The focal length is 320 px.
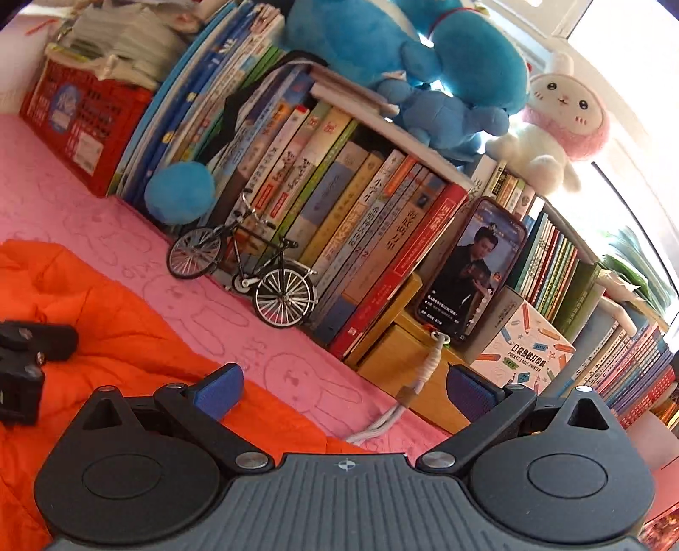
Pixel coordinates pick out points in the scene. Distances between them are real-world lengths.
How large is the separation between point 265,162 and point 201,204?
0.082 meters

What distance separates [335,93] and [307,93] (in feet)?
0.109

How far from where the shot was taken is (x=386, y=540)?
0.037 m

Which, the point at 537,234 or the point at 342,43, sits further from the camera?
the point at 537,234

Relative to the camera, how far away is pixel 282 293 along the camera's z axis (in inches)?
13.11

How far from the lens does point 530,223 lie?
344 mm

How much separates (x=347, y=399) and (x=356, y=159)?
257 mm

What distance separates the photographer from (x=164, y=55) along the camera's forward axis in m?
0.256

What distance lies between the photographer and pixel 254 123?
0.988ft

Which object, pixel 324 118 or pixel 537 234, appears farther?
pixel 537 234

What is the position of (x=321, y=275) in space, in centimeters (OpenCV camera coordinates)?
(-2.9, -1.9, 35.9)

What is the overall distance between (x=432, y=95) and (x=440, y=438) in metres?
0.386

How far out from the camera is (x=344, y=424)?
26.9cm

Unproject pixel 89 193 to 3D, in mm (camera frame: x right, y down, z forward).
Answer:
(-313, -121, 278)

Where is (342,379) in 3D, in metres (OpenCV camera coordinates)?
(-0.005, 0.091, 0.323)

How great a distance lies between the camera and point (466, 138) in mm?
317

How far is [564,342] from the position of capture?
1.004ft

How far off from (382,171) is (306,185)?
0.273ft

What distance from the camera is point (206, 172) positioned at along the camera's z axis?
0.939 ft

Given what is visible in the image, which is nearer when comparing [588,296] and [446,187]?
[446,187]

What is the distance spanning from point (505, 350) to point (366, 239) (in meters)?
0.198
